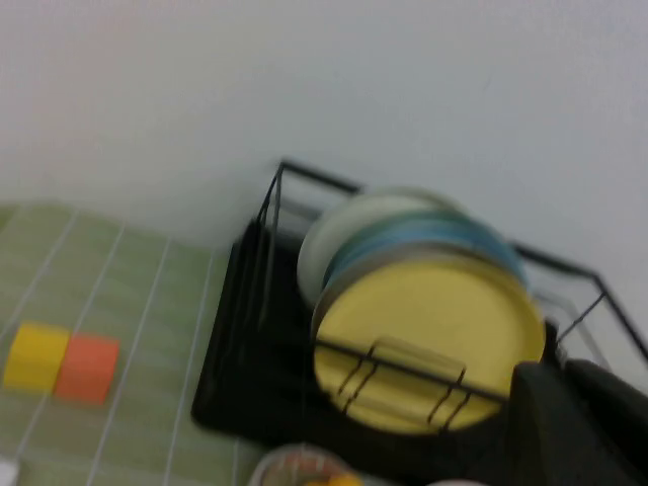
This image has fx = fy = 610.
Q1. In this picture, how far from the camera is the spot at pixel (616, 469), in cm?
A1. 7.6

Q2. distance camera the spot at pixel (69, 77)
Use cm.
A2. 55.1

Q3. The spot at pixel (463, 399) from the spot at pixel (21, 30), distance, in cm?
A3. 48.3

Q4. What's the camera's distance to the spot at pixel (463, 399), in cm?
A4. 48.9

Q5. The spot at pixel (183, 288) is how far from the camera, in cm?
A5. 62.2

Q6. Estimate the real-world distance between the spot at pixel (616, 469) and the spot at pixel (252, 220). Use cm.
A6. 57.4

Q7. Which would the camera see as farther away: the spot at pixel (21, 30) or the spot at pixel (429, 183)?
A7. spot at pixel (429, 183)

